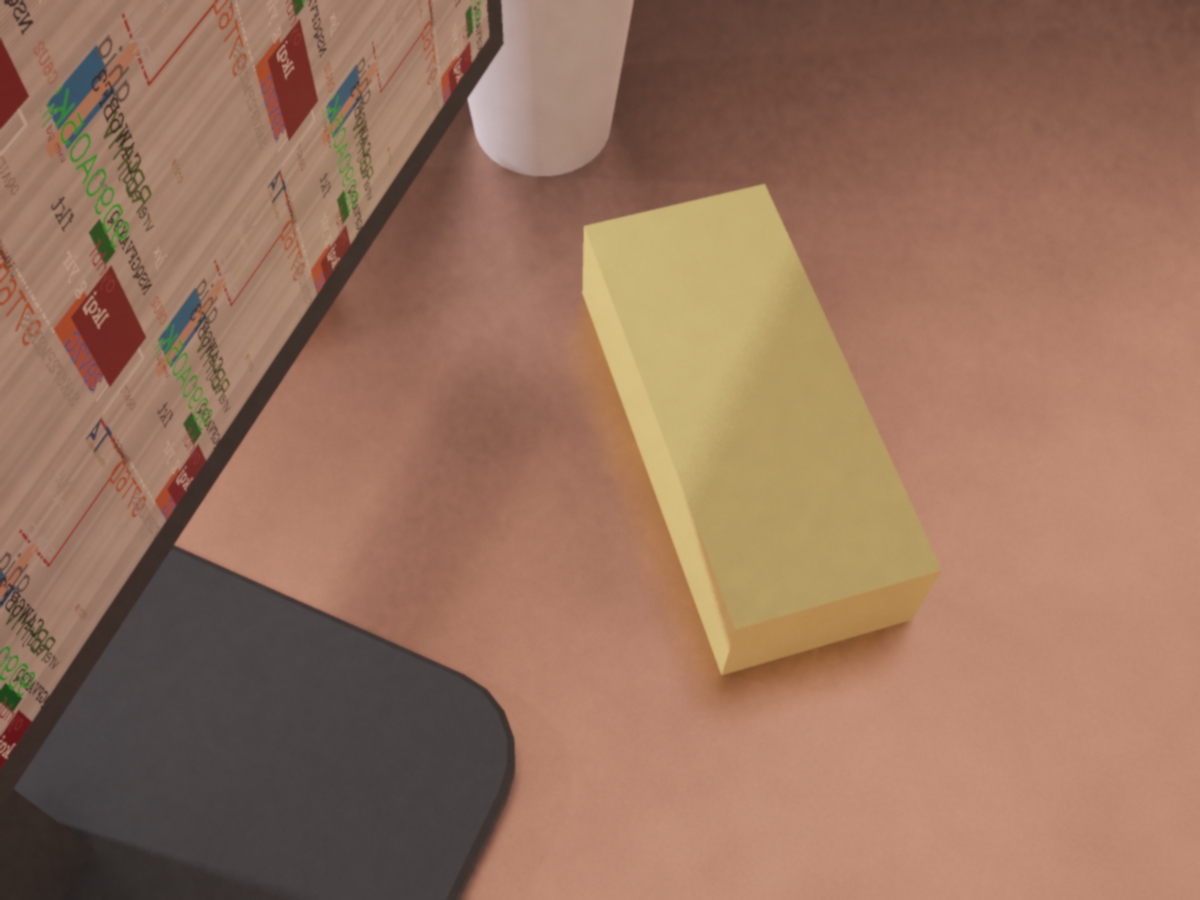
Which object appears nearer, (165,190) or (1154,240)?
(165,190)

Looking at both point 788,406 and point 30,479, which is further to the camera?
point 788,406

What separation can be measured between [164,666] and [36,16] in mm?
221

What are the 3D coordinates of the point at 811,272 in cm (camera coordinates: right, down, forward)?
(7.1, -5.9, 46.2)

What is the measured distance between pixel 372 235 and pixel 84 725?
0.505 ft

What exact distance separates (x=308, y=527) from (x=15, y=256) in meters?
0.202

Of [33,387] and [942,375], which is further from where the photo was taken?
[942,375]

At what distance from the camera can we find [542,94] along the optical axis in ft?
1.435

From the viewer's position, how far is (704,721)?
0.388 m

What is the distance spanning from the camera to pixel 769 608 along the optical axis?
36.5 cm

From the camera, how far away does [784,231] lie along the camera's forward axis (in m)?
0.425

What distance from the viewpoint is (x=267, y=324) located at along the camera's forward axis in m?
0.313

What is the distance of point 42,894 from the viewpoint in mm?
339

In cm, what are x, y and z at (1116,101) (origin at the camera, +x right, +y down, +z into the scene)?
(18.7, -12.6, 50.1)

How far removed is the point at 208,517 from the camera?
414mm

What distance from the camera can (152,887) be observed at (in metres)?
0.353

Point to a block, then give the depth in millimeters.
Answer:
(752, 430), 391 millimeters

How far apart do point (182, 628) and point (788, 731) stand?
0.172 metres
